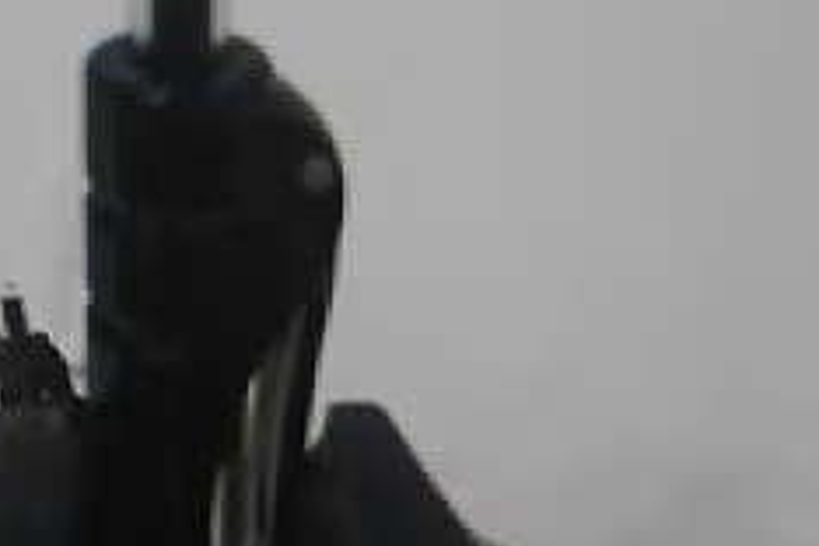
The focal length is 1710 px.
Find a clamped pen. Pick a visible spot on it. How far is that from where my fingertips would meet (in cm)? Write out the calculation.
Where the fingertips would meet: pixel (181, 456), depth ≈ 12.1 cm
Clamped pen: pixel (211, 215), depth ≈ 10.2 cm
Forward = object depth − fingertip depth = 10.2 − 12.1 = -1.9 cm
Right of the fingertips ≈ 0.2 cm
Down from the fingertips ≈ -1.8 cm
Straight-line distance = √(forward² + right² + down²) = √((-1.9)² + 0.2² + (-1.8)²) = 2.6 cm
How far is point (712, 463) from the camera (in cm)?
45.9
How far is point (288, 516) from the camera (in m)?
0.112
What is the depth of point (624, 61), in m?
0.544
